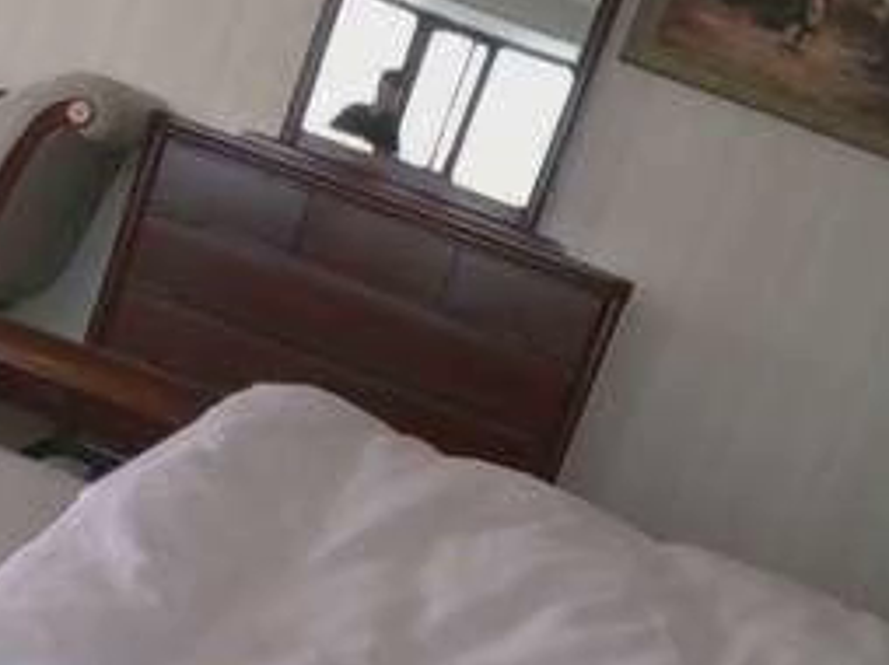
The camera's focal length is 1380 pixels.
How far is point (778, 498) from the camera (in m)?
3.689
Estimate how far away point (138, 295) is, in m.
3.192
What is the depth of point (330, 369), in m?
3.194
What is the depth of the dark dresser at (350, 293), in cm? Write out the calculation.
True size ≈ 114.0 cm
Endpoints: (120, 232), (600, 359)
Apparent size = √((600 − 120)² + (359 − 232)²) = 497 px
Depth = focal length × true size / apparent size = 1380 × 114.0 / 497 = 316.5 cm
